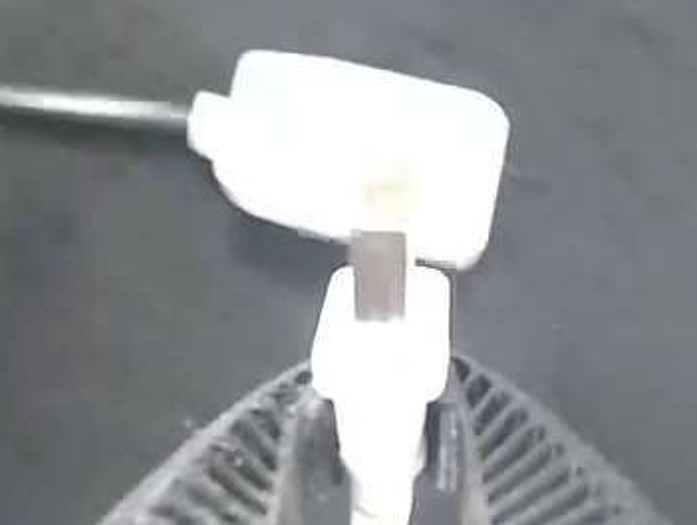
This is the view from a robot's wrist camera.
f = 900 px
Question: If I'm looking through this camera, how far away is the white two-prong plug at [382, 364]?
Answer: Roughly 11.9 centimetres from the viewpoint.

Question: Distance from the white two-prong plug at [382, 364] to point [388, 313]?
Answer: Approximately 0.7 centimetres.

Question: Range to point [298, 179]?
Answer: 16.7 centimetres, roughly.

